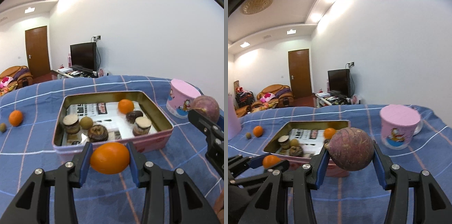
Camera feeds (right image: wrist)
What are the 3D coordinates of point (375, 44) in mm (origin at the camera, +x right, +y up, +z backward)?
(406, 835, -1054)

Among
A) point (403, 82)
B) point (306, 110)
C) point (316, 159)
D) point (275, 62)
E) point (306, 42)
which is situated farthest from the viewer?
point (306, 42)

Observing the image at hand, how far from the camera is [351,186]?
150mm

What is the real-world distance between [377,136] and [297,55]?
4.600 metres

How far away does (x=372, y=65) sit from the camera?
3.954ft

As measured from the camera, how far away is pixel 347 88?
1581mm

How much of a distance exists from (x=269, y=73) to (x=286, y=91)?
1316mm

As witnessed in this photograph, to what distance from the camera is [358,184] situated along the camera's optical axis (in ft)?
0.498

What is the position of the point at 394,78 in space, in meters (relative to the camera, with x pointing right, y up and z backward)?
(0.557, 0.354, -0.962)

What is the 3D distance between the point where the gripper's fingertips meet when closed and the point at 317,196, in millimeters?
112

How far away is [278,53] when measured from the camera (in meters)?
3.268

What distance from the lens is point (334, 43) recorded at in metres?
1.930

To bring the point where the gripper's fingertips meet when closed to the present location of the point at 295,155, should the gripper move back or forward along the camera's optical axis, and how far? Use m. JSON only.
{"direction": "forward", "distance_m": 0.086}

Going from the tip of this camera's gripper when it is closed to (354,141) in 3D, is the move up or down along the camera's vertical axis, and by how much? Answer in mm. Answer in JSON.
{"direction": "up", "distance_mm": 19}

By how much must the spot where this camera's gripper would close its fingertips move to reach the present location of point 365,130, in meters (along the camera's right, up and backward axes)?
(0.064, -0.011, -0.184)

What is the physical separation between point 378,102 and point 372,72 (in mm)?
392

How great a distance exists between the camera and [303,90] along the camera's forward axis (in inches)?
168.96

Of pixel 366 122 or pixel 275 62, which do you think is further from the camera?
pixel 275 62

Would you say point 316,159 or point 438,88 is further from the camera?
point 438,88

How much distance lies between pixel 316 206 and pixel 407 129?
0.751 ft

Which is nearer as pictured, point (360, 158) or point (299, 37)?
point (360, 158)

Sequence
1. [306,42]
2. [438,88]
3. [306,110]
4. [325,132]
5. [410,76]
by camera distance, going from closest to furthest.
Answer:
[325,132] → [306,110] → [438,88] → [410,76] → [306,42]

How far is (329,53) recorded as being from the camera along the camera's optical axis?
2289 mm

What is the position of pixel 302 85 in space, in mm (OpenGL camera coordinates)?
(-1583, 1105, -4213)

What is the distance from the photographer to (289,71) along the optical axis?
3759 mm

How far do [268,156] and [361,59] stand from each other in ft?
5.049

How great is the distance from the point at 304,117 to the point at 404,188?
0.351 meters
